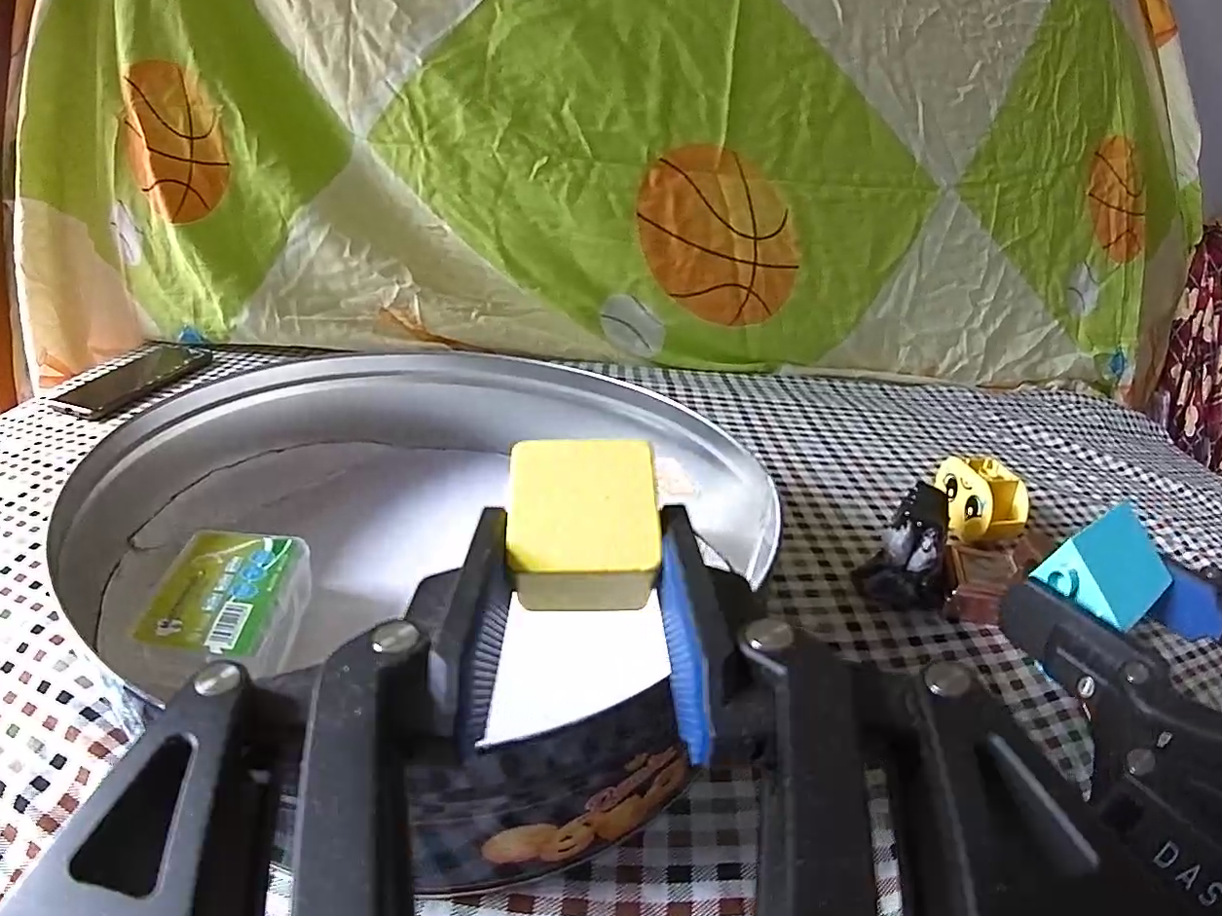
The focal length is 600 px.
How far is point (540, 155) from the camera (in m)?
0.471
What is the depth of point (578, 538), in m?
0.106
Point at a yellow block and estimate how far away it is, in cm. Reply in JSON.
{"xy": [583, 522], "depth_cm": 10.9}
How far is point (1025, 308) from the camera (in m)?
0.534
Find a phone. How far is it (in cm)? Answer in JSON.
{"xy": [129, 381], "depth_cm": 39.8}
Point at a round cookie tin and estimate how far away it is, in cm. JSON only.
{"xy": [718, 478], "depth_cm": 24.9}
